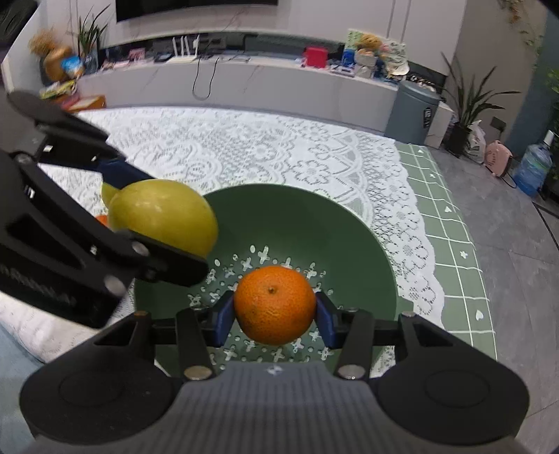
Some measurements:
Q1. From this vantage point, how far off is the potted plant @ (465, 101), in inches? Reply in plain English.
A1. The depth at the potted plant @ (465, 101) is 49.2 inches.

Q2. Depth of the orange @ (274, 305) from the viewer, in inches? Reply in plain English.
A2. From the viewpoint of this photo, the orange @ (274, 305) is 4.6 inches away.

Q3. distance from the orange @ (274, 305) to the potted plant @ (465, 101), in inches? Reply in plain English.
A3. Measured in 3D, the distance from the orange @ (274, 305) to the potted plant @ (465, 101) is 76.9 inches.

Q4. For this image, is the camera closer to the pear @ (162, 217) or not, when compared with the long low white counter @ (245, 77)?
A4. yes

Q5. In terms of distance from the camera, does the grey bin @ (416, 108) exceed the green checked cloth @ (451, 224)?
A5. yes

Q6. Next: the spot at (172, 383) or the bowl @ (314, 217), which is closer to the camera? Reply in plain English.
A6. For the spot at (172, 383) versus the bowl @ (314, 217), closer to the camera is the spot at (172, 383).

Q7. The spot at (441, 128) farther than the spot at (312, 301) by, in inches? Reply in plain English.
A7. Behind the spot at (312, 301), at a greater camera distance, sits the spot at (441, 128), by 47.3 inches.

